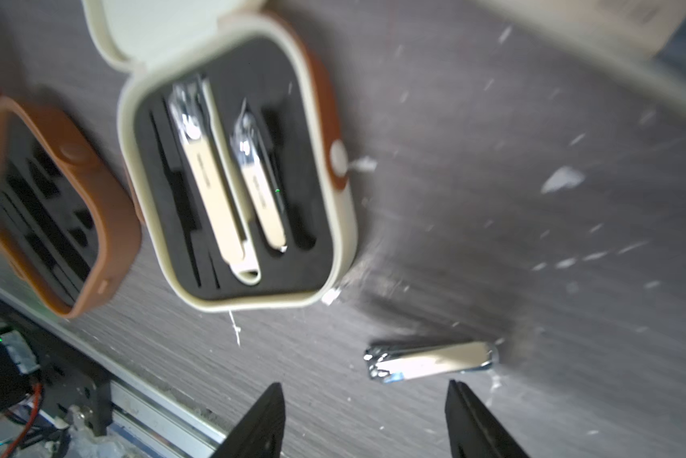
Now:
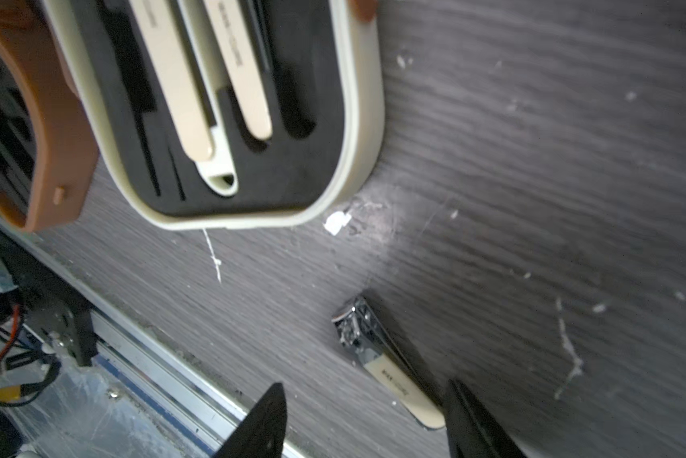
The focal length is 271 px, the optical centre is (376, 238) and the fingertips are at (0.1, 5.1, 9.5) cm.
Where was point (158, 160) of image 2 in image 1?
[200, 262]
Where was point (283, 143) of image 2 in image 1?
[294, 252]
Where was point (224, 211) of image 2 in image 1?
[249, 295]
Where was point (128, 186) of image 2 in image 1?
[175, 280]
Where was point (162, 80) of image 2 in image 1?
[210, 214]
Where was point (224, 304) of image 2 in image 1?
[242, 363]
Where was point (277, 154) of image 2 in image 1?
[290, 259]
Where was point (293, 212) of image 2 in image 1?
[303, 295]
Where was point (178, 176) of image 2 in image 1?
[215, 272]
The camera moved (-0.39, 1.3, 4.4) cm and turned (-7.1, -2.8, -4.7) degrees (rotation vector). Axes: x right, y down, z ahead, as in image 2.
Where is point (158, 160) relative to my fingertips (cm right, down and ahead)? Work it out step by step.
Match in image 1: (200, 262)
Lens distortion: small
Corrected for the turn = (200, 262) rotated by (7.1, 2.8, 4.7) degrees = (218, 215)
Parallax in x = 218 - 158 = 60 px
Pixels from centre = 218 - 376 = -158 px
Depth = (focal length * move right - pixels from centre * move ahead) / parallax = (271 * (-0.39) - (-158) * 4.4) / 60 = (-105.69 - (-695.2)) / 60 = 589.51 / 60 = 9.8 cm
Right of the camera = (x - centre x) * depth / focal length = (158 - 376) * 9.8 / 271 = -7.9 cm
Down from the camera = (y - centre y) * depth / focal length = (160 - 238) * 9.8 / 271 = -2.8 cm
Offset = (right, down, depth) - fingertips = (-7.9, -2.8, 9.8) - (0.1, 5.1, 9.5) = (-8.0, -7.9, 0.3) cm
Between the fingers? no
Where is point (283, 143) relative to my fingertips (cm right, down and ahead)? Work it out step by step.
Match in image 1: (294, 252)
Lens distortion: small, but non-square pixels can throw off triangulation
Depth by eye ≈ 7.6 cm
Right of the camera ≈ -2.6 cm
Down from the camera ≈ -2.5 cm
Offset = (right, down, depth) - fingertips = (-2.6, -2.5, 7.6) - (0.1, 5.1, 9.5) = (-2.7, -7.6, -1.9) cm
Between the fingers? no
